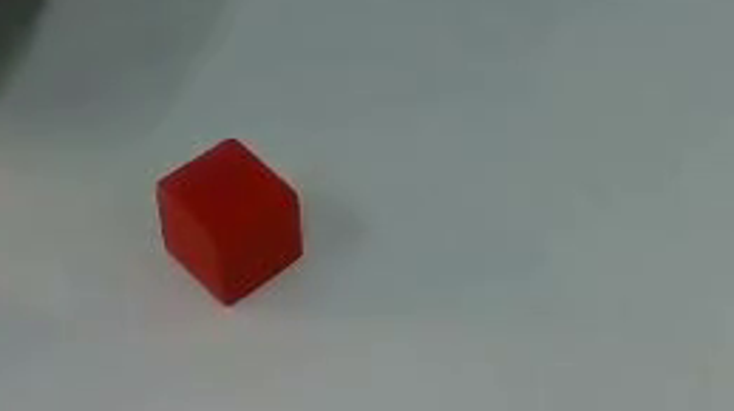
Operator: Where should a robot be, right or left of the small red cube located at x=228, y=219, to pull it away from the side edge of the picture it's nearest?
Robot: right
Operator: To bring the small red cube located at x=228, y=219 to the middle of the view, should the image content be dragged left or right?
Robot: right
